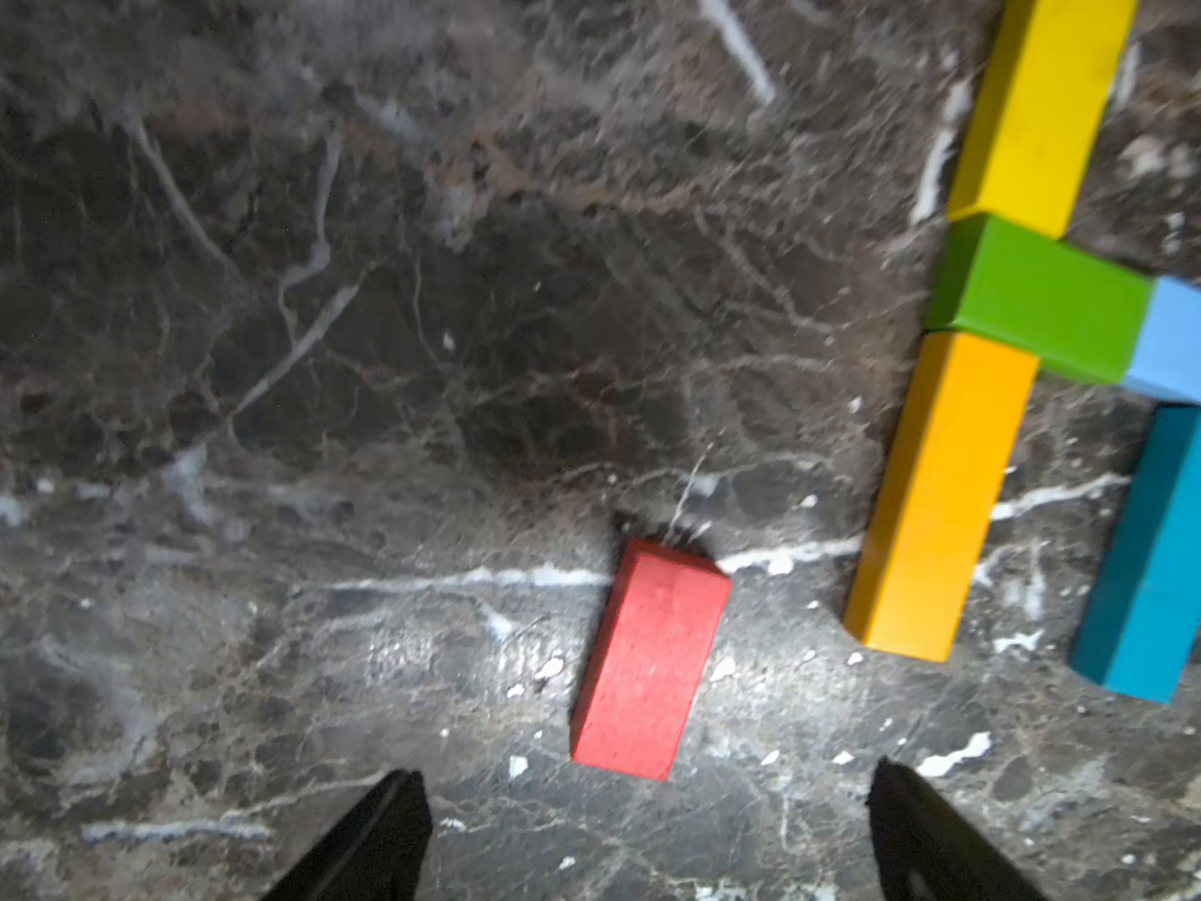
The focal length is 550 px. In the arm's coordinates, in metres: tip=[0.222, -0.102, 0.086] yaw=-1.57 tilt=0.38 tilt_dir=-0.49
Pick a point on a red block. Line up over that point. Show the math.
Red block: pixel (651, 662)
Where the gripper would land: (599, 638)
Offset right in the image ≈ 0.014 m
Offset up in the image ≈ -0.007 m
Image right, in the arm's axes = (cos(yaw), sin(yaw)) = (cos(-1.57), sin(-1.57)) = (0.001, -1.000)
Image up, in the arm's axes = (-sin(yaw), cos(yaw)) = (1.000, 0.001)
Move = offset right × image right + offset up × image up = 0.014 × (0.001, -1.000) + (-0.007) × (1.000, 0.001) = (-0.007, -0.014) m
Goal = tip + move = (0.222, -0.102) + (-0.007, -0.014) = (0.215, -0.116) m
Length of the move = √((-0.007)² + (-0.014)²) = 0.016 m
Lined up before the move (within 0.02 m)? 0.016 < 0.02, so yes
